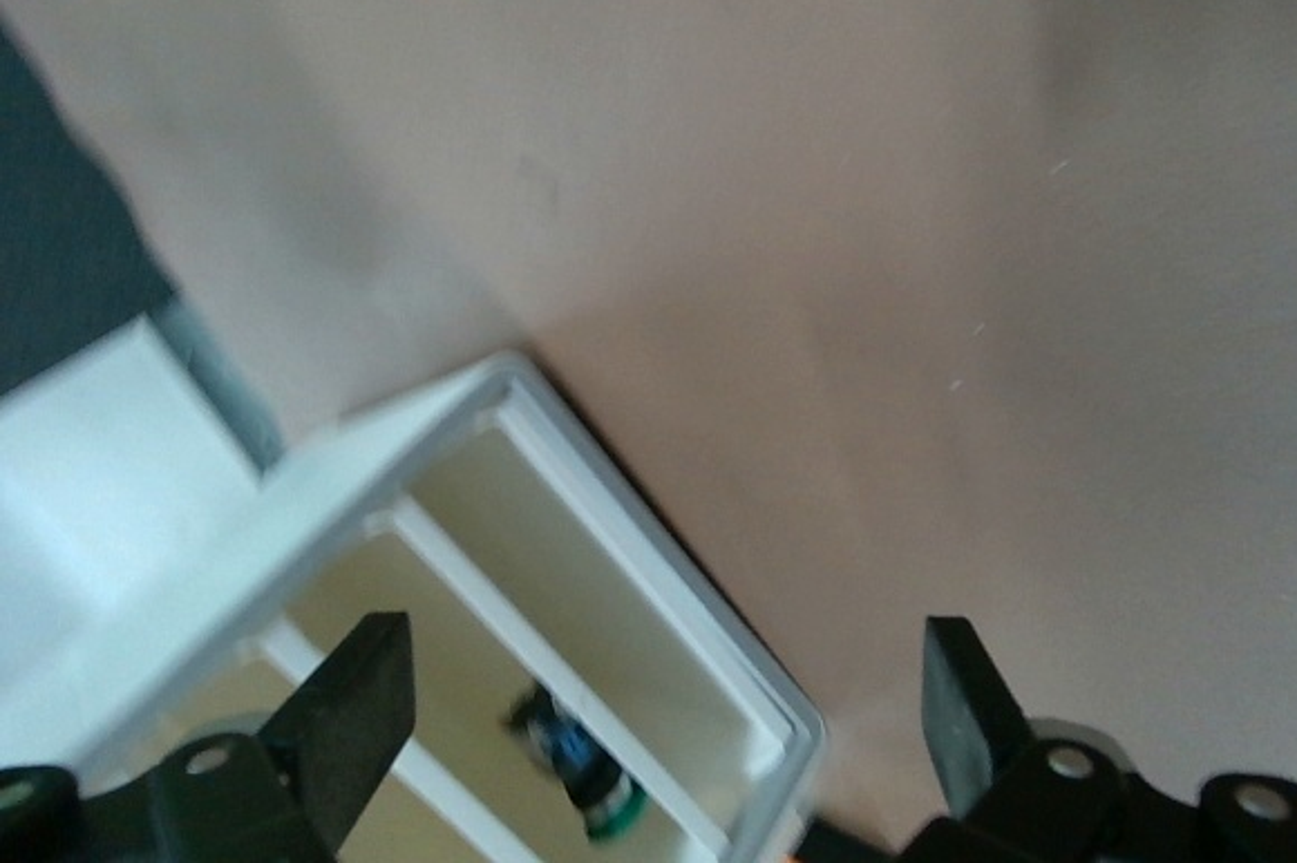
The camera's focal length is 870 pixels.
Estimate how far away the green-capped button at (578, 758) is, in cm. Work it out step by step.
Real span ≈ 2.7 cm
Opposite edges: (555, 779), (599, 741)
Span in pixels = √((599 - 555)² + (779 - 741)²) = 58 px
Distance from the camera = focal length × real span / span in pixels = 870 × 2.7 / 58 = 40.5 cm
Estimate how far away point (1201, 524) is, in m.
0.25
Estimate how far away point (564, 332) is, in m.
0.40
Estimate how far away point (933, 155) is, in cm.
23.0
